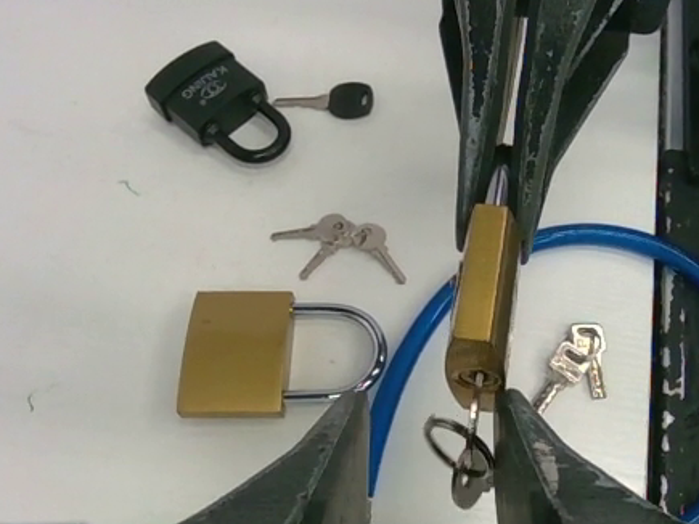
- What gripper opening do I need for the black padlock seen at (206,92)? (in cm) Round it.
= 5
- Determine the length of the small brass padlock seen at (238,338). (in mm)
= 99
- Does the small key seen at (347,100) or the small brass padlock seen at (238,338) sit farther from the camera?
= small key
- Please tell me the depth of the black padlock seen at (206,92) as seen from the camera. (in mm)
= 409
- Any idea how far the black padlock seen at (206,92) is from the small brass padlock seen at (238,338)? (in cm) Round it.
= 16
